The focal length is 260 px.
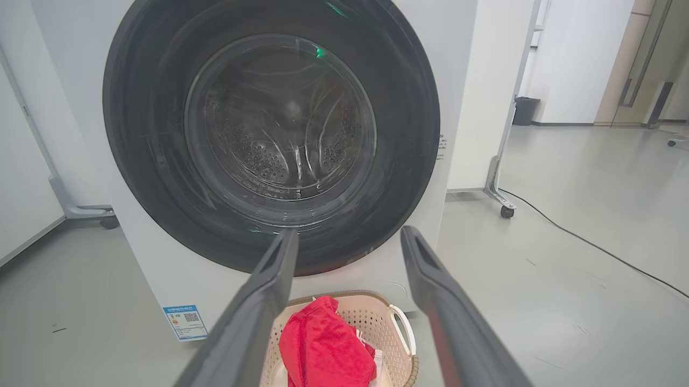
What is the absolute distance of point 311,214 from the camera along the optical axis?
1.615ft

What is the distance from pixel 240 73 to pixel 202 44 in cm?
6.2

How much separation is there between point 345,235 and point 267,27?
1.114 ft

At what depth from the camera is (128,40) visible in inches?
12.71

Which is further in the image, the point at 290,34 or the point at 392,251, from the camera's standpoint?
the point at 392,251

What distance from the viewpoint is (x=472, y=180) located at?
1.235 metres

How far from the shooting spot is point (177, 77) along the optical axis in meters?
0.370

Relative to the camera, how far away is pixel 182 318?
0.583 meters

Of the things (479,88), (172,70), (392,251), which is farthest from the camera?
(479,88)

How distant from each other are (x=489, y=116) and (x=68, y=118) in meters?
1.538

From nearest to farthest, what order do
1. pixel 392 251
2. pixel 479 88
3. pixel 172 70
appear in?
pixel 172 70 < pixel 392 251 < pixel 479 88

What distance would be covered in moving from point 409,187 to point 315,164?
17.5 centimetres

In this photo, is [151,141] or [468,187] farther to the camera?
[468,187]

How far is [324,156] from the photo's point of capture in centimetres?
48.2

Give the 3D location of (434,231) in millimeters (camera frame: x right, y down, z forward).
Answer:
(183, 54, 542)

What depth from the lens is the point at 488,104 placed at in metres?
1.073

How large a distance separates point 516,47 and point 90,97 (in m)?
1.283

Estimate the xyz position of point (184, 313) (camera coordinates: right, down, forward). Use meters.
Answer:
(-0.358, 0.242, 0.577)

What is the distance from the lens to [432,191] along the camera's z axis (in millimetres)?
500

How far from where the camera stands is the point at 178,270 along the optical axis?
0.514 metres

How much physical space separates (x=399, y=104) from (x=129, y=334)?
27.47 inches

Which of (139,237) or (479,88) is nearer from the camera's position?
(139,237)

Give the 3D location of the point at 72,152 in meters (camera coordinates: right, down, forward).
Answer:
(-0.935, -0.183, 0.853)
